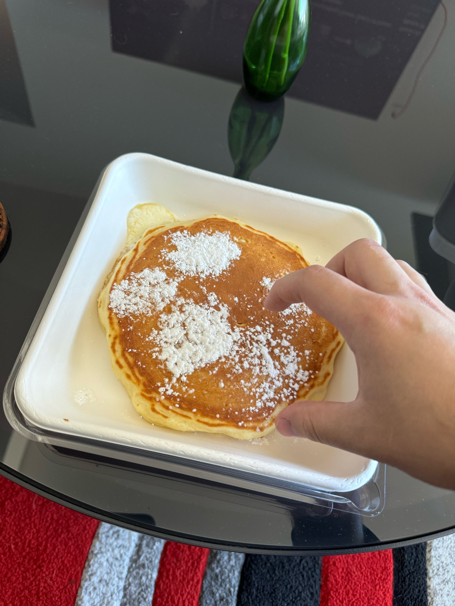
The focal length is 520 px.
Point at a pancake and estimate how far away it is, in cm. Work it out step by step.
Position in the image: (213, 329)
Edges: (123, 257), (320, 399)
Size in pixels = sqrt((320 - 123)**2 + (399 - 257)**2) = 243 px
True size ~ 15.9 cm
Depth = focal length * true size / size in pixels = 520 * 15.9 / 243 = 34.0 cm
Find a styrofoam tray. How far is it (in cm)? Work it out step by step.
Position in the image: (84, 341)
Edges: (93, 438), (275, 189)
Size in pixels = sqrt((275 - 93)**2 + (438 - 189)**2) = 308 px
True size ~ 19.9 cm
Depth = focal length * true size / size in pixels = 520 * 19.9 / 308 = 33.6 cm
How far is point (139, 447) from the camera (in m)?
0.300
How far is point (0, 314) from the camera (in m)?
0.351
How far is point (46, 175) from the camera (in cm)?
40.2
